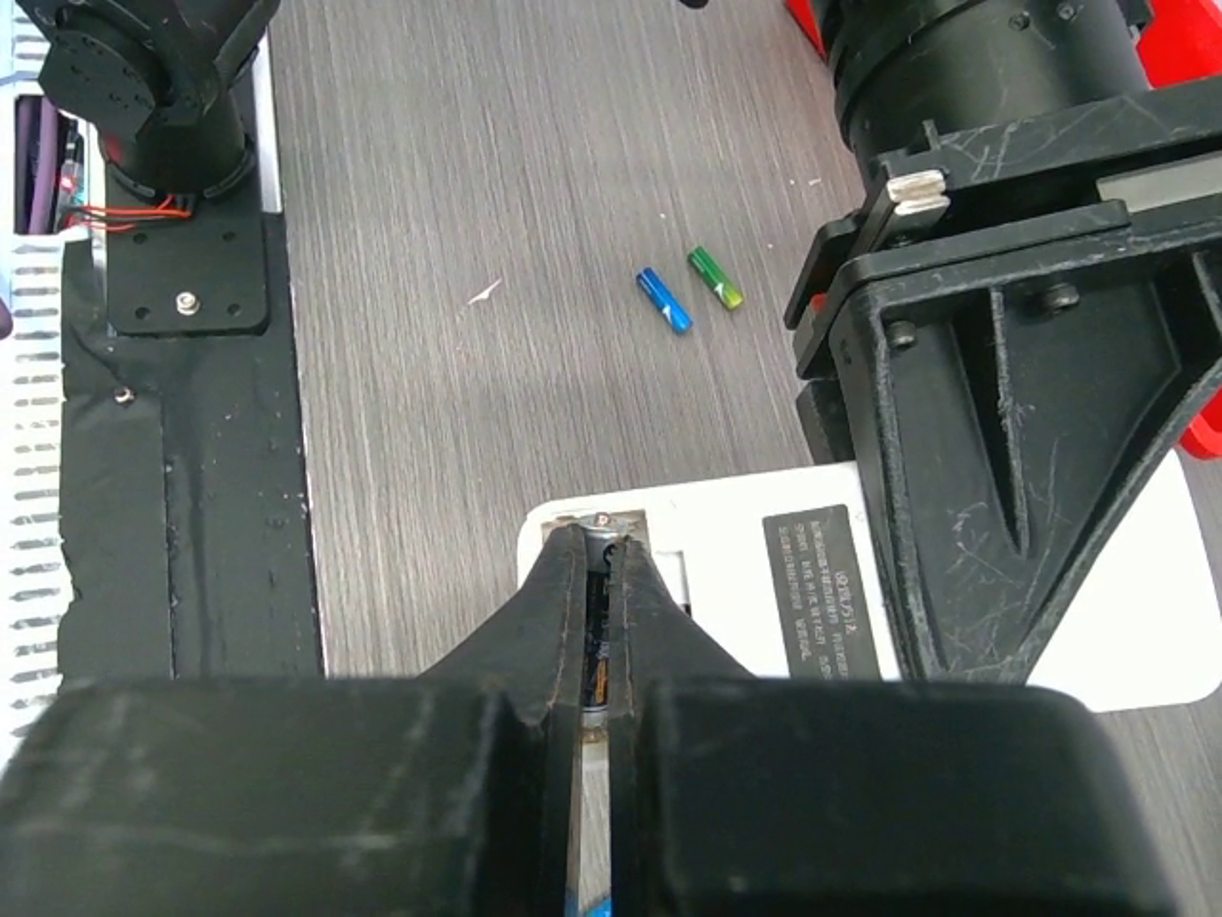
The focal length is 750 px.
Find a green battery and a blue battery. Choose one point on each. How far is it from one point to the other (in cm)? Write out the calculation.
Green battery: pixel (711, 272), depth ≈ 44.5 cm
Blue battery: pixel (663, 300), depth ≈ 43.0 cm
Offset in the image plane ≈ 3.6 cm
Depth offset = 44.5 - 43.0 = 1.5 cm
Total distance = √(offset in the image plane² + depth offset²) = √(3.6² + 1.5²) = 3.9 cm
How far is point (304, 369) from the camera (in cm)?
37.4
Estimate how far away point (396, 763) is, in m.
0.032
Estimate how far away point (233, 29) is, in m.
0.290
